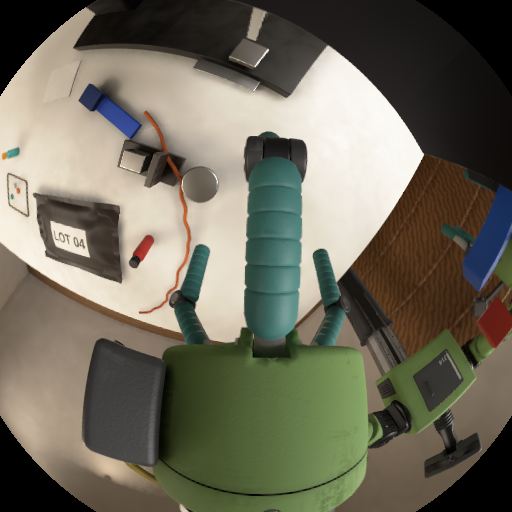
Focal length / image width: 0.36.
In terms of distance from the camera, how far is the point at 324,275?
0.129 metres

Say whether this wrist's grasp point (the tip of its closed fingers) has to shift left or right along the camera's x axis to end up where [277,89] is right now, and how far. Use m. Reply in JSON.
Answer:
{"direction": "right", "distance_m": 0.034}

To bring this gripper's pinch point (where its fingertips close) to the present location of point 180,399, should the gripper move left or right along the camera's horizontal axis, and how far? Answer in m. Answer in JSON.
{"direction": "left", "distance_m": 0.024}

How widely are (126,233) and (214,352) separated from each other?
1.503ft

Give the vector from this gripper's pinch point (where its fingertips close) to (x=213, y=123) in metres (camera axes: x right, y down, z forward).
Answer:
(-0.085, -0.226, 0.144)

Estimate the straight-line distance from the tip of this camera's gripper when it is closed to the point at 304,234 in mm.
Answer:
334

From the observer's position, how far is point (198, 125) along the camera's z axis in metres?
0.270

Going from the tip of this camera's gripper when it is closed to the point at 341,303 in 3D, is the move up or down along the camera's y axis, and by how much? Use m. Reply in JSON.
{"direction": "down", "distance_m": 0.056}

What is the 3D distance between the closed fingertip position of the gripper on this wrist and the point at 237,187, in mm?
258

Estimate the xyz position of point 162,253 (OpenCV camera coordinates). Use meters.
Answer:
(-0.234, -0.006, 0.415)

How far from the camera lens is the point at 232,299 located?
0.537 meters

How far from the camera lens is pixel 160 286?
0.473 metres

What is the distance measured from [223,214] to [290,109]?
266 mm

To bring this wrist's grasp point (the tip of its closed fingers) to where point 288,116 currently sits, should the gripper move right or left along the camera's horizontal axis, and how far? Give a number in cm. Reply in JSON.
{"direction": "right", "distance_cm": 5.8}

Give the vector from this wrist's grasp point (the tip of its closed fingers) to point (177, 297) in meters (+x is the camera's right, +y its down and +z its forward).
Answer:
(-0.059, 0.052, -0.015)

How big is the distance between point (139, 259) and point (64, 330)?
215.6 centimetres

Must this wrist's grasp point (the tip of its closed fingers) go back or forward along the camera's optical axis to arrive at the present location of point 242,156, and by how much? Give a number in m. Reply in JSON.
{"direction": "forward", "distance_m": 0.190}

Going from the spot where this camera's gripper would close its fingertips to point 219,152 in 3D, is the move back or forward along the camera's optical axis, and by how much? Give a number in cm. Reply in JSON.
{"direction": "forward", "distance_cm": 17.9}

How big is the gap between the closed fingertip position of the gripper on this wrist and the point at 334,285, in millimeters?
69

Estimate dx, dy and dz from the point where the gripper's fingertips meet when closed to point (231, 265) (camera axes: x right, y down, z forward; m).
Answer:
(-0.068, 0.048, 0.335)
